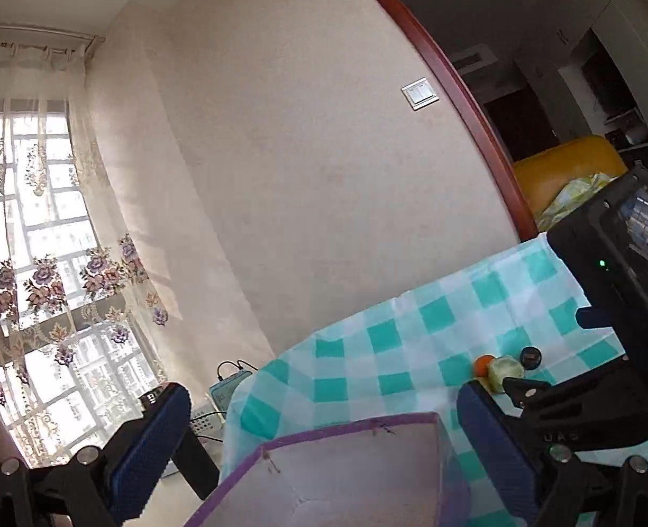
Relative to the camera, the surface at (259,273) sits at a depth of 1046 mm.
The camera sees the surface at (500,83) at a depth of 3651 mm.
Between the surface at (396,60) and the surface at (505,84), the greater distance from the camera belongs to the surface at (505,84).
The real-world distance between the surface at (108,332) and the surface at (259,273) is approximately 577 mm.
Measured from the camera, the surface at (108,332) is 928 mm away.
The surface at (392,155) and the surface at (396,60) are 328 mm apart.
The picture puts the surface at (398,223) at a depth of 980 mm.
